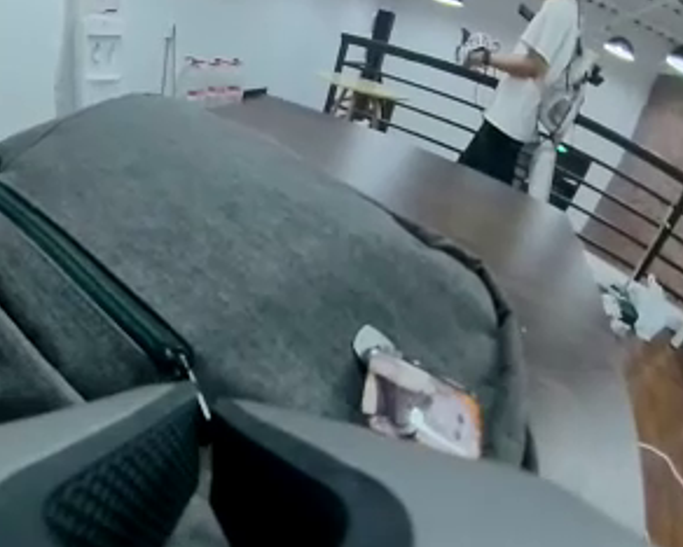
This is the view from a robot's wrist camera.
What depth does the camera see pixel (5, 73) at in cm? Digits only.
115.7
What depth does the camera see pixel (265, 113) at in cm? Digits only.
79.8
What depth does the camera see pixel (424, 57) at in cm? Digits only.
256.6
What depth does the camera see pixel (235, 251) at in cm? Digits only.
16.6
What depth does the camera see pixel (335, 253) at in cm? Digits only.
19.5
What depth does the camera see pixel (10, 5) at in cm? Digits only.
95.6
